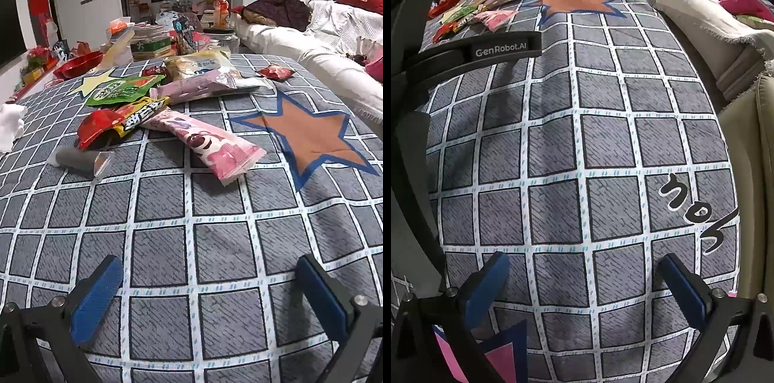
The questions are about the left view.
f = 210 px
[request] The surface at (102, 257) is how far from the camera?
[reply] 13.6 cm
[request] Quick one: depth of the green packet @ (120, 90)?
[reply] 27.8 cm
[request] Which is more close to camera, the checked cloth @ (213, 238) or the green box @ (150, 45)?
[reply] the checked cloth
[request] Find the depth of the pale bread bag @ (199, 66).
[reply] 26.6 cm
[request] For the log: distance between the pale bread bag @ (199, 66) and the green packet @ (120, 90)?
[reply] 12.6 cm
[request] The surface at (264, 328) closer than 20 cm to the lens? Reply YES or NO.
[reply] YES
